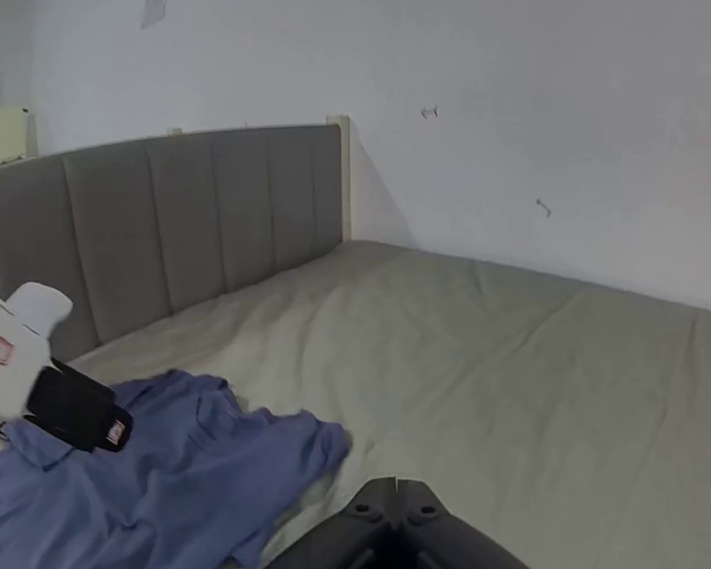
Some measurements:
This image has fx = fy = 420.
Input: distance camera point (x=370, y=194)
Report lengths in meters.
Output: Close to 1.257 m.
Input: Looking at this photo, what's the depth of point (x=496, y=190)? Report lengths in meters.
Output: 1.042 m or so.
Input: Calculate the distance from point (x=424, y=422) to point (x=272, y=497). Report lengths in meters.
Output: Looks like 0.206 m.
Input: depth of point (x=513, y=179) relative to point (x=424, y=422), how much more
Report lengths in meters.
Output: by 0.522 m
Input: Camera distance of point (x=323, y=132)? Report lengths in meters.
Output: 1.110 m from the camera.
Input: What's the depth of point (x=272, y=497) in this frame? Report lengths in meters.
Output: Its depth is about 0.376 m.
